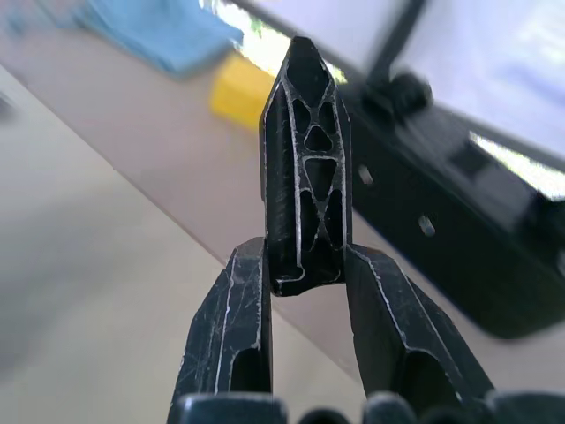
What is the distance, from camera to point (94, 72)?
0.41m

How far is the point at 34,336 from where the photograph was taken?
0.687ft

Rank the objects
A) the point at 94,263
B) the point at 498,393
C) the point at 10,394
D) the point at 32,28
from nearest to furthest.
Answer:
1. the point at 498,393
2. the point at 10,394
3. the point at 94,263
4. the point at 32,28

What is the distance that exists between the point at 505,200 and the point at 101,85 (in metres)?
0.45

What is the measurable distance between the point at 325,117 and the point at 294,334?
0.20 m

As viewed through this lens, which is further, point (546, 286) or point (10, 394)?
point (546, 286)

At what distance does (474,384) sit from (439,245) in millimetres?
275

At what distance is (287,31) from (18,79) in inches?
18.13

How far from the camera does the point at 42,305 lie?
0.22 meters

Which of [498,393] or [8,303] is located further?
[8,303]

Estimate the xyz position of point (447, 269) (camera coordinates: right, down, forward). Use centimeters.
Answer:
(15.0, 5.6, 31.1)

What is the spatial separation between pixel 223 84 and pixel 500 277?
1.112 ft

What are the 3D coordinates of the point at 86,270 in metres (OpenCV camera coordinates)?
(-0.143, 0.046, 0.248)

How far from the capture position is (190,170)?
14.13 inches

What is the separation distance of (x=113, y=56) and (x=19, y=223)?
29.6cm

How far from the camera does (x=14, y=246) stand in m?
0.24

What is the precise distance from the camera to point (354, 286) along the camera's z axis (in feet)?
0.29

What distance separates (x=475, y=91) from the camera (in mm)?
551

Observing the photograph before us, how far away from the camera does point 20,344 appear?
0.20 meters

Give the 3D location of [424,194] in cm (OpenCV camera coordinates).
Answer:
(12.6, -1.2, 30.4)

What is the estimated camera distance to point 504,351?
1.054 feet

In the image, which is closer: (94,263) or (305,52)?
(305,52)

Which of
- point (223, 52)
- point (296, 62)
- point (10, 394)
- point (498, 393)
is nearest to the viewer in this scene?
point (498, 393)
